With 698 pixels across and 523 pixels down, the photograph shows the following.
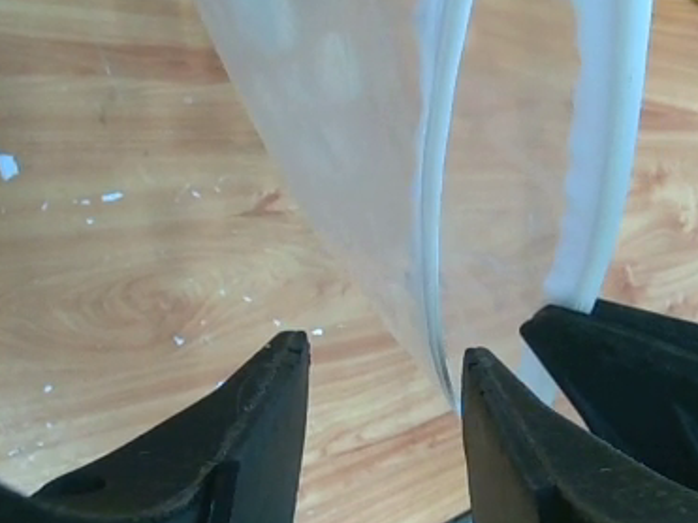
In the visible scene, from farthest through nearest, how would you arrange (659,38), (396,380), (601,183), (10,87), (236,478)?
(659,38) → (396,380) → (10,87) → (601,183) → (236,478)

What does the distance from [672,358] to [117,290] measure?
0.736 ft

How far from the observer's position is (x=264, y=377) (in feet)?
0.399

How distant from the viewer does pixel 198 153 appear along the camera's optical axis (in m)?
0.326

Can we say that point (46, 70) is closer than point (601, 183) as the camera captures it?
No

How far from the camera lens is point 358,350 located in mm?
396

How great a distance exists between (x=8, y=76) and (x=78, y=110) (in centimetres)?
2.7

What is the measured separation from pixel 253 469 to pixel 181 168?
24.4 cm

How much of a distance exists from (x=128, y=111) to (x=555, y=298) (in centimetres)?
20.4

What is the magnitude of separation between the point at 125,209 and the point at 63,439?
9.4 centimetres

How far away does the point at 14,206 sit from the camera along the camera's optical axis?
0.277 metres

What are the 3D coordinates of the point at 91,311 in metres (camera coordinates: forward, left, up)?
(0.298, 0.103, -0.020)

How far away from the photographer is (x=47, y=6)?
0.921 feet

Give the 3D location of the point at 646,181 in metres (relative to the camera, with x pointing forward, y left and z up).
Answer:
(0.601, -0.248, 0.067)

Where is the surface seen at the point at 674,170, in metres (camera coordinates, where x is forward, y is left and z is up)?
(0.636, -0.288, 0.081)

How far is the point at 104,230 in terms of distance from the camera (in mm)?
300

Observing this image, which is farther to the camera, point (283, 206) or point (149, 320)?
point (283, 206)

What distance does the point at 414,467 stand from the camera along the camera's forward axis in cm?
43.0

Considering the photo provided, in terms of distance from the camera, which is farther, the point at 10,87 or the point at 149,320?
the point at 149,320

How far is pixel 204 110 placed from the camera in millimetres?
326

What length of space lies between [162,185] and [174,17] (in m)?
0.071

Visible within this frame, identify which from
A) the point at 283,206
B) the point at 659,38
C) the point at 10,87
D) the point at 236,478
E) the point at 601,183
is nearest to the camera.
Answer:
the point at 236,478

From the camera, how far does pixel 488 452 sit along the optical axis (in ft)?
0.346
